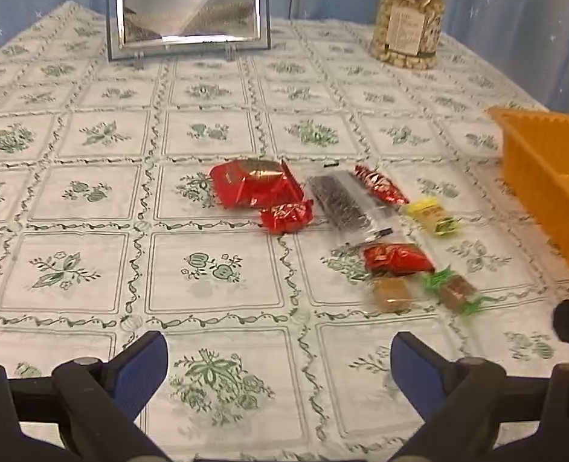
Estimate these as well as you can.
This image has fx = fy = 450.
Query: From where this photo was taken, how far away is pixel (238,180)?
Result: 329mm.
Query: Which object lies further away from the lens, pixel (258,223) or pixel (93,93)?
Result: Pixel (93,93).
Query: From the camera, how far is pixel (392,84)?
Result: 562mm.
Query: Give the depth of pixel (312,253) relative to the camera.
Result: 317mm.
